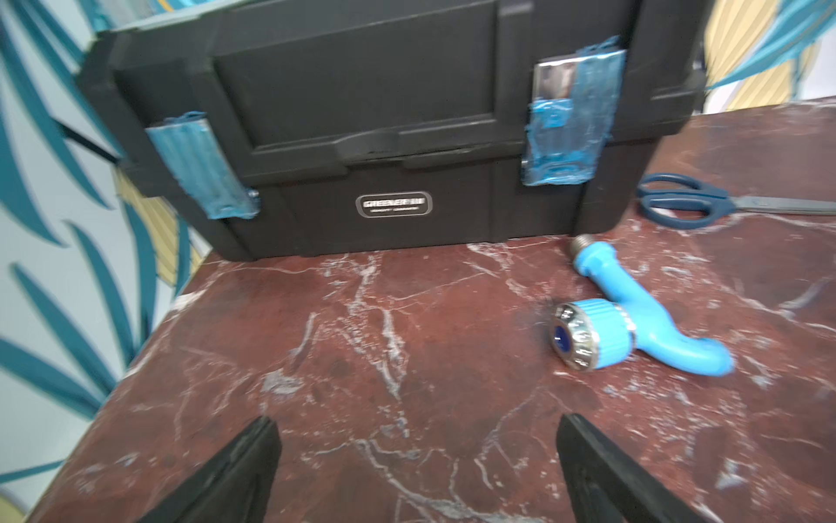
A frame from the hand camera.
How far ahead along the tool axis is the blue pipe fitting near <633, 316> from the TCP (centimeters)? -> 8.0 centimeters
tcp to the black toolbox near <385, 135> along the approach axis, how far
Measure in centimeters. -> 14.6 centimeters
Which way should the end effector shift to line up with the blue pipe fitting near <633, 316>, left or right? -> right
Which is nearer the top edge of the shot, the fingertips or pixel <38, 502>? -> the fingertips
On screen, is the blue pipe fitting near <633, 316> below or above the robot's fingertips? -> above
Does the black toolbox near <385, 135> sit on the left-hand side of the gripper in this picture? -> yes
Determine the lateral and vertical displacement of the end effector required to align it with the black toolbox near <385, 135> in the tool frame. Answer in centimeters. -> left by 2.2 centimeters and up by 7.0 centimeters
